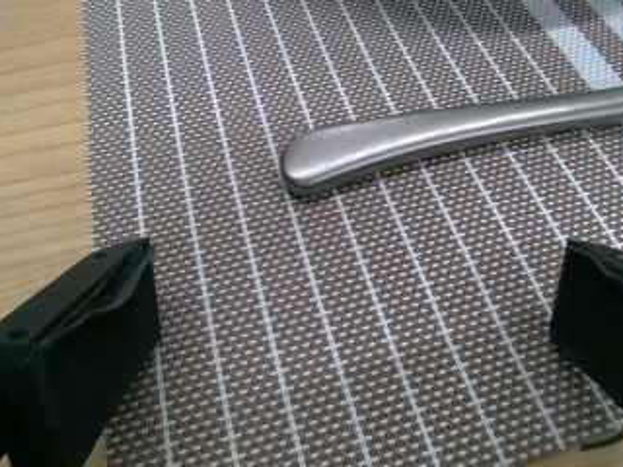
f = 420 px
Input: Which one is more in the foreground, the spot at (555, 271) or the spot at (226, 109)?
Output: spot at (555, 271)
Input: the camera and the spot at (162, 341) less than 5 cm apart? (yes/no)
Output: no
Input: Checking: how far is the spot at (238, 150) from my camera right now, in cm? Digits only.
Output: 12.1
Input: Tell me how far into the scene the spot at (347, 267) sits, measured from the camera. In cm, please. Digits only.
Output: 10.4
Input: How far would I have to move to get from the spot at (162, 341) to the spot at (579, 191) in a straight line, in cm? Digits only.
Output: 11.4
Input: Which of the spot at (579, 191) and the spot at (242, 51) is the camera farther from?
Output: spot at (242, 51)
